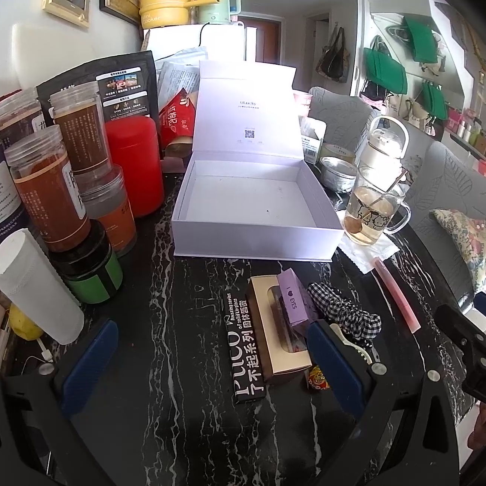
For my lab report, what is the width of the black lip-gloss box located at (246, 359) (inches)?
~1.0 inches

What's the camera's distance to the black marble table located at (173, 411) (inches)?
~6.9 inches

